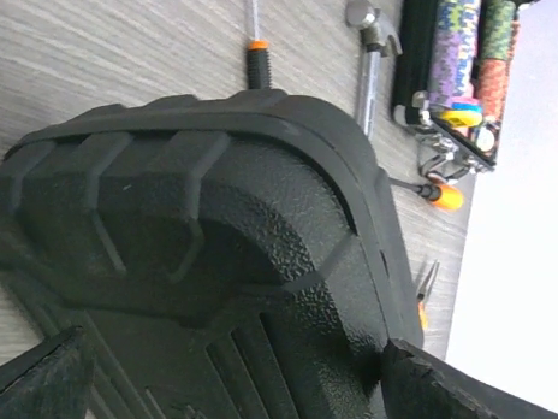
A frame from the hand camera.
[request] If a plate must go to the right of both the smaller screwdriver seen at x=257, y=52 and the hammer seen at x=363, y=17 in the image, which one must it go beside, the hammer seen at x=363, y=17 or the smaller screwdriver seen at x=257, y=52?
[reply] The hammer.
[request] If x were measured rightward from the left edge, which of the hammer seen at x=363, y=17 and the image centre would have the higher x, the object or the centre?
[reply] The object.
